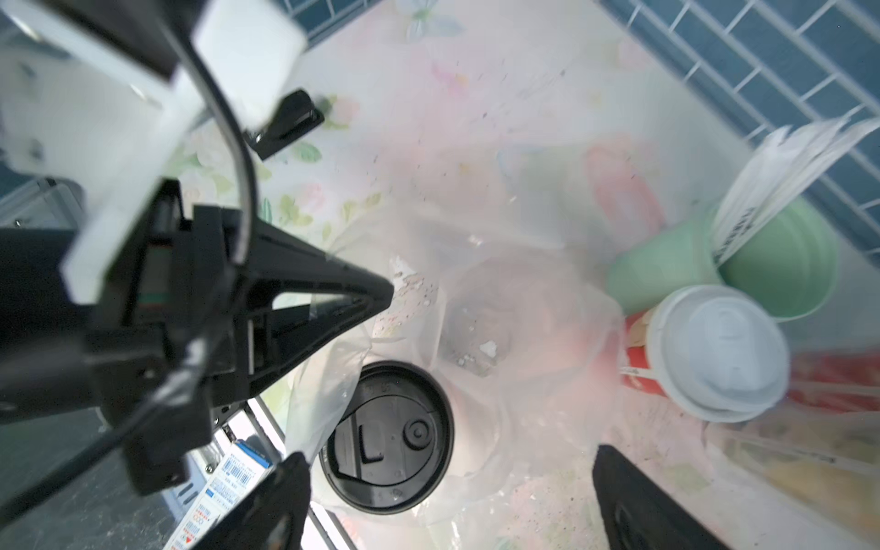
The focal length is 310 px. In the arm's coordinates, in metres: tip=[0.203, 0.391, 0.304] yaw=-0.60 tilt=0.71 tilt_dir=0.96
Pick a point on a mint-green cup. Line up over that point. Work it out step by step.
Mint-green cup: pixel (783, 266)
Where the gripper would land: (444, 412)
Offset right in the picture ≈ 0.313 m
Offset up in the picture ≈ 0.114 m
Picture right, in the arm's axes = (cos(yaw), sin(yaw)) = (cos(-0.60), sin(-0.60)) = (0.825, -0.565)
Picture up, in the arm's axes = (-sin(yaw), cos(yaw)) = (0.565, 0.825)
Move = offset right * picture right + offset up * picture up = 0.313 * (0.825, -0.565) + 0.114 * (0.565, 0.825) = (0.323, -0.083) m
Target = tip + move = (0.203, 0.391) + (0.323, -0.083) = (0.526, 0.308) m
Distance to move = sqrt(0.323^2 + (-0.083)^2) = 0.333 m
Lined up to begin with (within 0.02 m)? 0.333 >= 0.02, so no
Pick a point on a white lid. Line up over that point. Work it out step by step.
White lid: pixel (719, 340)
Where the gripper would land: (444, 412)
Offset right in the picture ≈ 0.190 m
Offset up in the picture ≈ 0.045 m
Picture right, in the arm's axes = (cos(yaw), sin(yaw)) = (cos(-0.60), sin(-0.60)) = (0.825, -0.565)
Picture up, in the arm's axes = (-sin(yaw), cos(yaw)) = (0.565, 0.825)
Move = offset right * picture right + offset up * picture up = 0.190 * (0.825, -0.565) + 0.045 * (0.565, 0.825) = (0.182, -0.070) m
Target = tip + move = (0.203, 0.391) + (0.182, -0.070) = (0.385, 0.321) m
Distance to move = sqrt(0.182^2 + (-0.070)^2) = 0.195 m
Lined up to begin with (within 0.02 m)? 0.195 >= 0.02, so no
